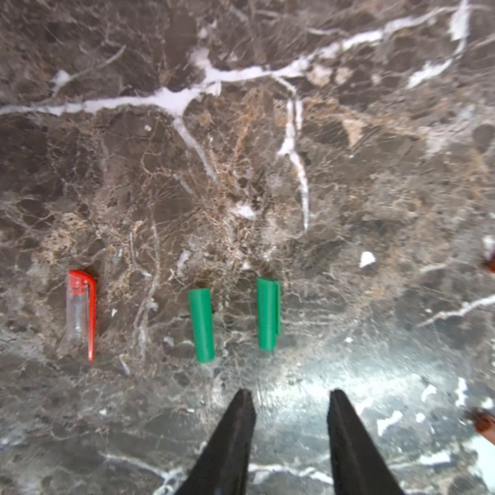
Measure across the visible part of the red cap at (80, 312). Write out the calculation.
Real span: about 4.6 cm
Edges: (79, 348), (82, 271)
Span in the image = sqrt((82 - 79)^2 + (348 - 271)^2) = 77 px
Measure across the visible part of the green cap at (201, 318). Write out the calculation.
Real span: about 4.2 cm
Edges: (198, 288), (207, 363)
Span in the image = sqrt((207 - 198)^2 + (363 - 288)^2) = 76 px
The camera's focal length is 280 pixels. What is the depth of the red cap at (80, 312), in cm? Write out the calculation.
Distance = focal length * real span / span in the image = 280 * 4.6 / 77 = 16.7 cm
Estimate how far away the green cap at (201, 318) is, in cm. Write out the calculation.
Distance = focal length * real span / span in the image = 280 * 4.2 / 76 = 15.5 cm
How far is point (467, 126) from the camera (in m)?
0.17
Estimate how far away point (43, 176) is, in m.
0.15
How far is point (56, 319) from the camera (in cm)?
16.4
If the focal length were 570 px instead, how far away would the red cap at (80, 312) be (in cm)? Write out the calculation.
Distance = focal length * real span / span in the image = 570 * 4.6 / 77 = 34.1 cm
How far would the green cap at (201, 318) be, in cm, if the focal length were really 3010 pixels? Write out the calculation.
Distance = focal length * real span / span in the image = 3010 * 4.2 / 76 = 166.3 cm
